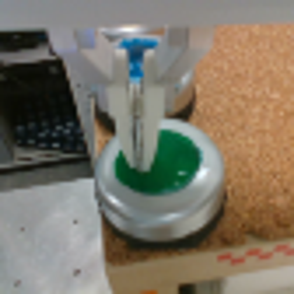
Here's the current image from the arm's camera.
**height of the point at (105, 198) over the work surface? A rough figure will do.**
1 inch

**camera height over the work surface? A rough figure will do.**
7 inches

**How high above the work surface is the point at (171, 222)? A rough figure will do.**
1 inch

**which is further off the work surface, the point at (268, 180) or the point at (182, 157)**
The point at (182, 157)

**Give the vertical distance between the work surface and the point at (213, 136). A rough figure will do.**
0 inches

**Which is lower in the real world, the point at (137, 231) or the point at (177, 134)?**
The point at (137, 231)

